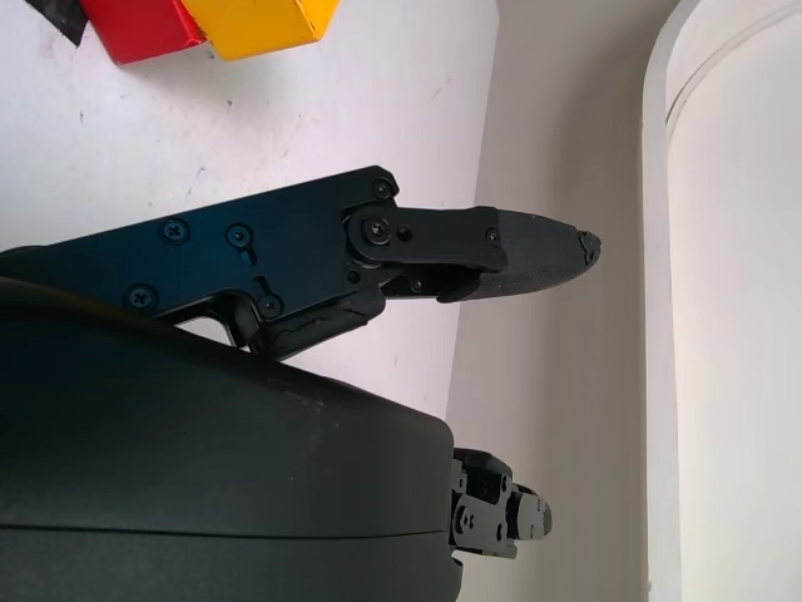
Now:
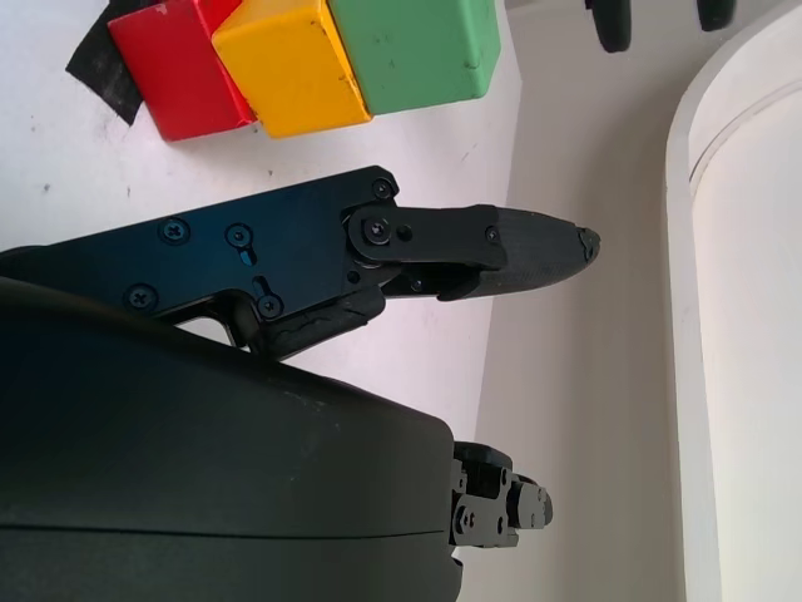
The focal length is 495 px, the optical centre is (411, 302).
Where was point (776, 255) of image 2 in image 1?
[745, 192]
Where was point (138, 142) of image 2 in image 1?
[87, 64]
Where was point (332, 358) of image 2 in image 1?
hidden
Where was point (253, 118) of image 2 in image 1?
[202, 38]
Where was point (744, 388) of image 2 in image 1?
[707, 321]
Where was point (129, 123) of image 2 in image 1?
[76, 43]
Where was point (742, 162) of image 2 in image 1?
[718, 99]
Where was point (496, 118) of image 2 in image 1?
[472, 53]
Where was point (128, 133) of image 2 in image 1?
[75, 54]
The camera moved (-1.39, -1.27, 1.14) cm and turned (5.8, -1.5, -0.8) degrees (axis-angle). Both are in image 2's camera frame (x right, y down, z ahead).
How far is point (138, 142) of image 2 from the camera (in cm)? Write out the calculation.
In image 1: (87, 64)
Lens distortion: small
Corrected for the turn = (87, 64) rotated by (-5.8, 1.5, 0.8) degrees = (121, 122)
Disparity in y = 122 - 142 = -20 px
Pixels from centre = 122 - 302 = -180 px
Depth = (focal length * move down - pixels from centre * move ahead) / disparity = (495 * (-1.27) - (-180) * 1.14) / (-20) = (-628.65 - (-205.2)) / (-20) = -423.45 / (-20) = 21.2 cm
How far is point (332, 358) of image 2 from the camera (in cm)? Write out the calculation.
In image 1: hidden, so can't triangulate
Depth by eye ≈ 34.5 cm
